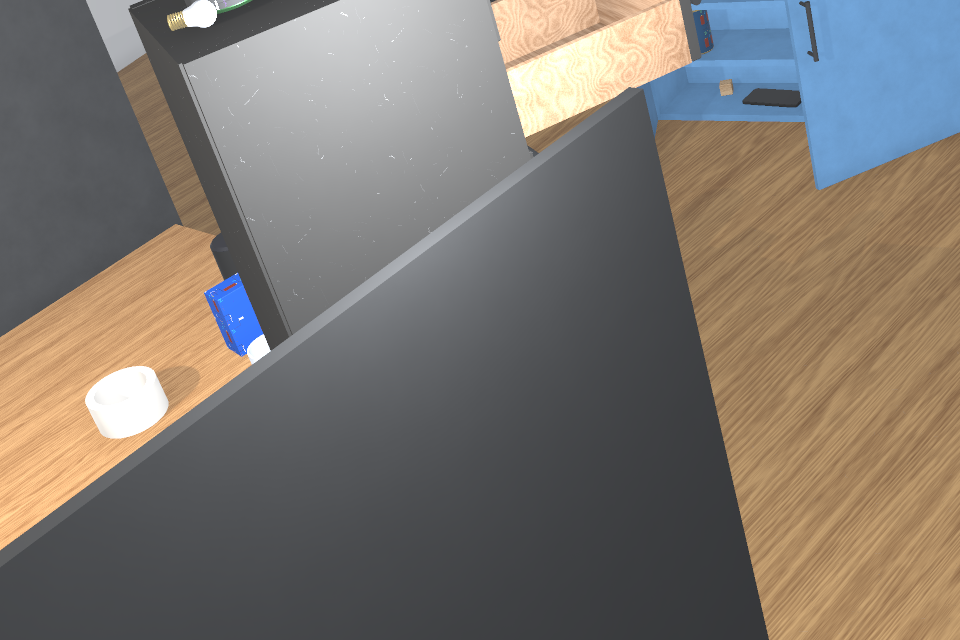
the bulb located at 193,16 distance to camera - 1.43 m.
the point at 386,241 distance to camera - 1.53 m.
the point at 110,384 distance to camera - 2.02 m.
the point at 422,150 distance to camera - 1.51 m.
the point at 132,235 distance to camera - 2.47 m.
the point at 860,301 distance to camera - 2.88 m.
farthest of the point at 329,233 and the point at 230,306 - The point at 230,306.
